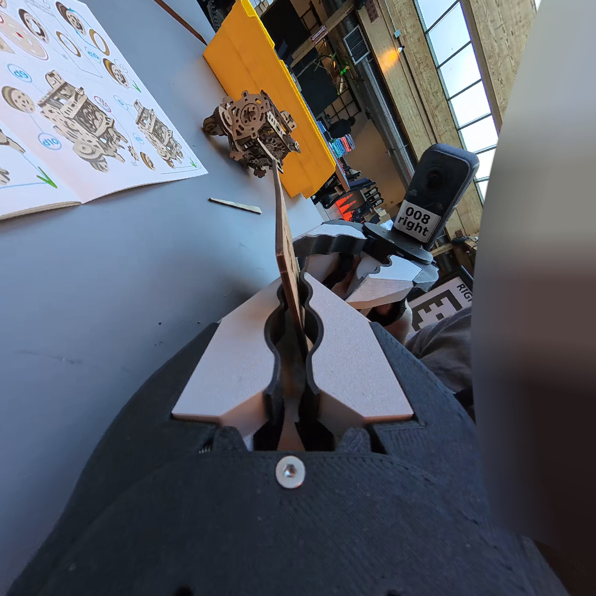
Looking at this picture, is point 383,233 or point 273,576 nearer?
point 273,576

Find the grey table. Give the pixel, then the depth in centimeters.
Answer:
(113,290), 12.1 centimeters

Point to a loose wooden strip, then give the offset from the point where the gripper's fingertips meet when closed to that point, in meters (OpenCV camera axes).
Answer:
[235,205], offset (-0.067, -0.086, 0.118)

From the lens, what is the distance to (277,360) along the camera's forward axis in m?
0.080

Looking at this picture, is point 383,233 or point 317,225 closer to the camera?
point 383,233

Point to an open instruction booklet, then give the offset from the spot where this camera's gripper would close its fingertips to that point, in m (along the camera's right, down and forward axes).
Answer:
[80, 113], offset (-0.123, -0.091, -0.010)

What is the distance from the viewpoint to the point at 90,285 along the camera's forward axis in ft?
0.373

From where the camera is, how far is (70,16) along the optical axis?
0.180m

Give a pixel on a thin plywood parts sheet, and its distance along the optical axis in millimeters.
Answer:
(283,232), 101 millimeters

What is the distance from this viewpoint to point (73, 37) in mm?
171

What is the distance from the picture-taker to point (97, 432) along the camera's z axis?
94mm

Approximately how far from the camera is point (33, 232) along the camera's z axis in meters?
0.104

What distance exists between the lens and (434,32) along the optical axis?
16.359ft

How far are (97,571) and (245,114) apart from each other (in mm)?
357

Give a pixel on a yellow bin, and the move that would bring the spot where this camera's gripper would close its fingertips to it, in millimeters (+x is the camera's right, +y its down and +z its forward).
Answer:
(258,80), offset (-65, -345, 261)

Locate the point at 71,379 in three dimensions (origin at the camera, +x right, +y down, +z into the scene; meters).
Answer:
(-0.085, 0.031, 0.093)

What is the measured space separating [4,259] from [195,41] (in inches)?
20.53

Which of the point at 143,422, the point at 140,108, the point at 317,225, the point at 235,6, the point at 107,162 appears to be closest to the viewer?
the point at 143,422

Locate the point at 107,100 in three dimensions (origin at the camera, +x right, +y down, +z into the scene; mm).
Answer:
(-131, -135, 171)

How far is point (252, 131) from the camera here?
0.938ft

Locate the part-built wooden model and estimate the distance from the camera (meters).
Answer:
(255, 132), 0.285 meters

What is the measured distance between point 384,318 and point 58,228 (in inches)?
9.29

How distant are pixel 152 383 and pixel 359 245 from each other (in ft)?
0.602
